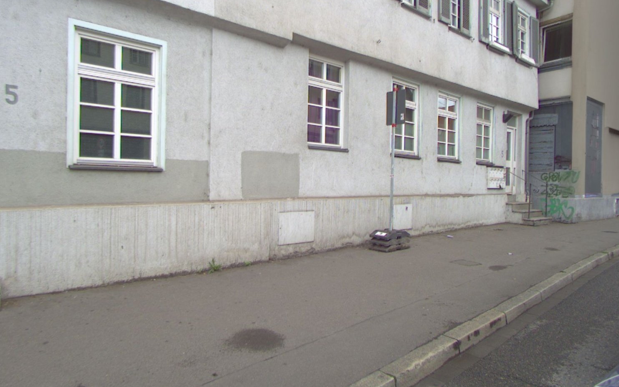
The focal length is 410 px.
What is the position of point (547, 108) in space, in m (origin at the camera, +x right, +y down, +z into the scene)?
(7.99, -2.78, 14.68)

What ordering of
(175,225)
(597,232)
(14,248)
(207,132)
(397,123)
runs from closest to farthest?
1. (14,248)
2. (175,225)
3. (207,132)
4. (397,123)
5. (597,232)

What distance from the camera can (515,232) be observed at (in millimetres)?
10766

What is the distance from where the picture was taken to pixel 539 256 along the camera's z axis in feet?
25.4

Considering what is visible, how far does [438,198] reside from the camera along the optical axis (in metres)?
10.3

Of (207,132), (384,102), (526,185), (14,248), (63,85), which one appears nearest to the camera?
(14,248)

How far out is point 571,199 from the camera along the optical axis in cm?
1410

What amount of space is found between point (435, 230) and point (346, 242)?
3.23 meters

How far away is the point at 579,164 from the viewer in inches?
549

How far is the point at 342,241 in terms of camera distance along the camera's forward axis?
308 inches

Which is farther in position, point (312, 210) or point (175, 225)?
point (312, 210)

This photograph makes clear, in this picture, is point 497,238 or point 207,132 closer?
point 207,132

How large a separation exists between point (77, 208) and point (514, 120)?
44.4 feet

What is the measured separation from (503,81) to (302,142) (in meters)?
7.88

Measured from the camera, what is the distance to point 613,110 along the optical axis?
15056 millimetres

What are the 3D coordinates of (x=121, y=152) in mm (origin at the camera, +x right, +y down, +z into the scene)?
(-2413, -507, 5120)

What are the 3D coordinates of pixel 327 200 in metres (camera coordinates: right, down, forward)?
(0.31, 0.12, 7.52)

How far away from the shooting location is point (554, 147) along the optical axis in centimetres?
1456

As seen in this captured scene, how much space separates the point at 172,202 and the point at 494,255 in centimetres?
564

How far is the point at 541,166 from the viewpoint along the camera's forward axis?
14901 millimetres

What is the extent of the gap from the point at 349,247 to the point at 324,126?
7.33 ft

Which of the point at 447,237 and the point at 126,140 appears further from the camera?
the point at 447,237

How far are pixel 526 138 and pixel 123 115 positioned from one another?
13.0 metres
